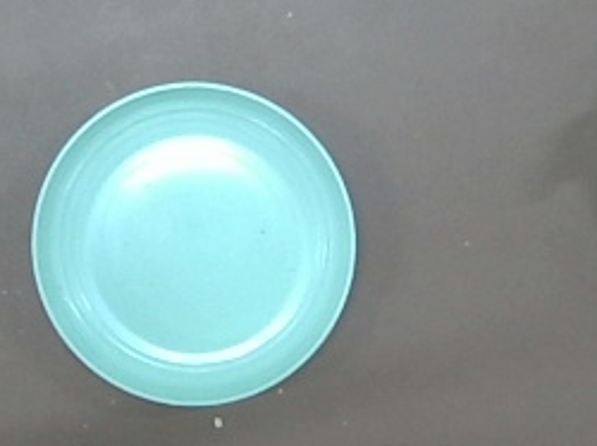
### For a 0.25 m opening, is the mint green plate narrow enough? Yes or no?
yes

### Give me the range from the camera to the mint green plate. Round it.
0.58 m

